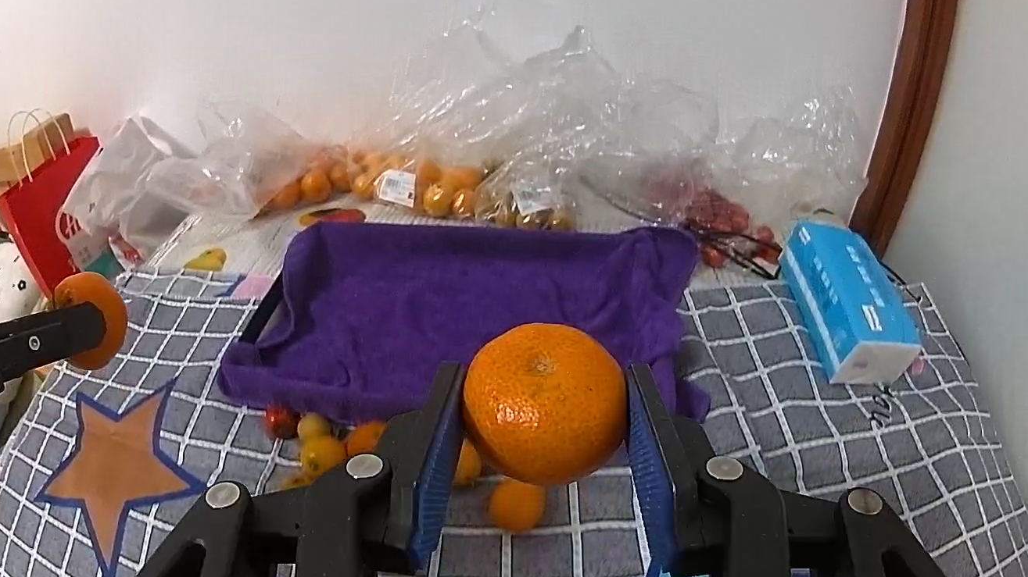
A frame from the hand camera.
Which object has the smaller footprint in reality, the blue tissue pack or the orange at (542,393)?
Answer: the orange
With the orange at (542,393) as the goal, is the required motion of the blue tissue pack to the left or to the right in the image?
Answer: left
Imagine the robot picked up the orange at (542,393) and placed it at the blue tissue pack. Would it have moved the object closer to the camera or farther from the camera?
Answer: farther
